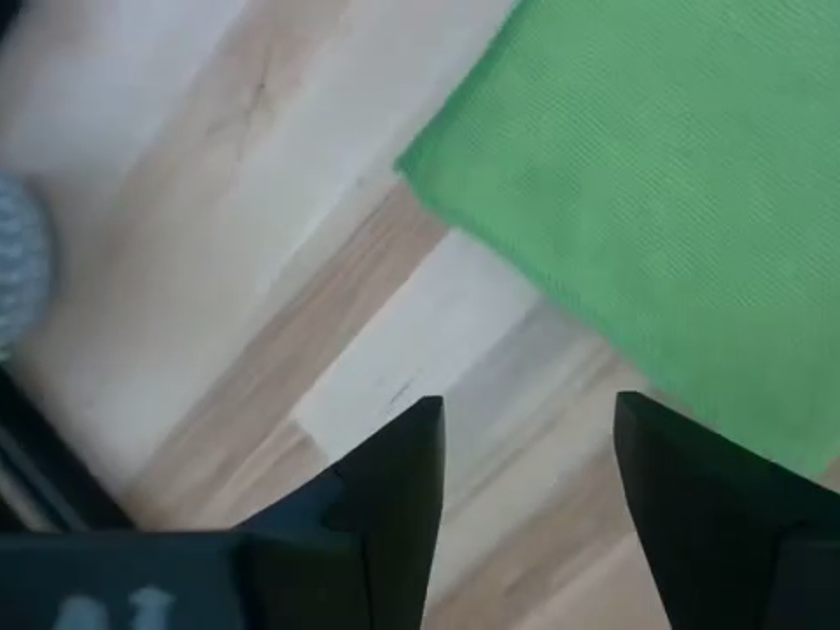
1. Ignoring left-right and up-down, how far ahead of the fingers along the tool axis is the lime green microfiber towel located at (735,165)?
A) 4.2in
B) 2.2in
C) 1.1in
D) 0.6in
A)
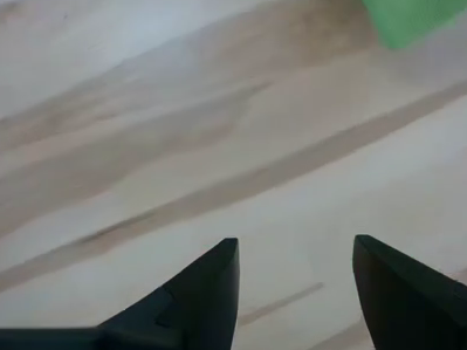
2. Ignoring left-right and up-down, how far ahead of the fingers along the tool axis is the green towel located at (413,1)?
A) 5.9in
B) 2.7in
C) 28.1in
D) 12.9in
A)
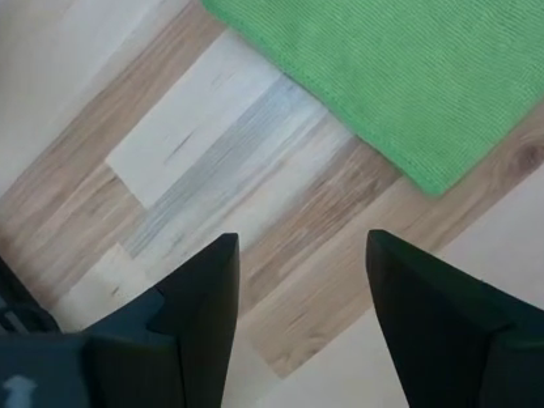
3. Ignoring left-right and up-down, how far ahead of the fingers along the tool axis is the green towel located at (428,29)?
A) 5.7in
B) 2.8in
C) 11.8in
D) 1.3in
A)
